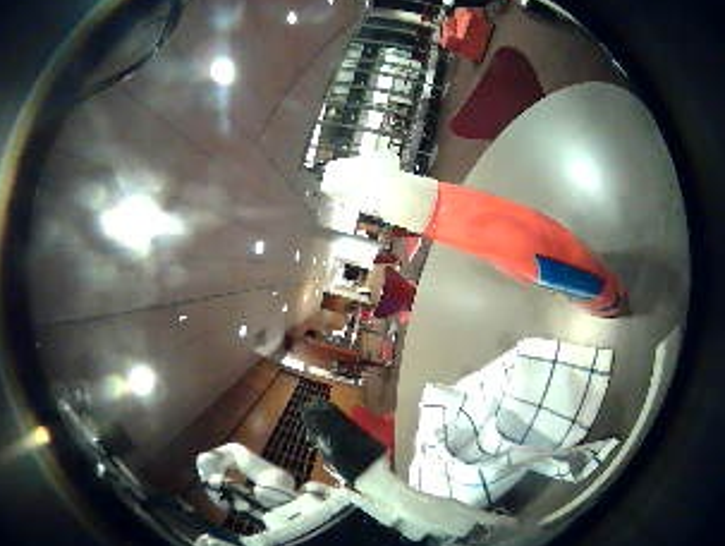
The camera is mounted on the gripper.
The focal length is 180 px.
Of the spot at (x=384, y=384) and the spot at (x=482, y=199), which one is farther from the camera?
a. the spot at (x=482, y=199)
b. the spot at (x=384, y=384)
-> b. the spot at (x=384, y=384)
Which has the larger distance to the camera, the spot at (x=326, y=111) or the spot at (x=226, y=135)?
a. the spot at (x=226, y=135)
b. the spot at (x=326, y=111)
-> b. the spot at (x=326, y=111)
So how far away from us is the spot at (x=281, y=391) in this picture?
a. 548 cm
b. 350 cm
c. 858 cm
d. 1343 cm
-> b. 350 cm
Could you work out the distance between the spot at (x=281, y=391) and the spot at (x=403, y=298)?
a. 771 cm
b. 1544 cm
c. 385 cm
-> c. 385 cm
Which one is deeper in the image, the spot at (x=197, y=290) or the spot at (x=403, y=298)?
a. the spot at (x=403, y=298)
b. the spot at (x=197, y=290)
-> b. the spot at (x=197, y=290)
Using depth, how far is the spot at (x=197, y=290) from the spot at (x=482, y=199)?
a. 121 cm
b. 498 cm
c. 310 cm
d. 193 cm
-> c. 310 cm
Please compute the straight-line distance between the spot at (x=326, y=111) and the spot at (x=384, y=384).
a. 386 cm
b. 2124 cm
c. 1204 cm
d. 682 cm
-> d. 682 cm
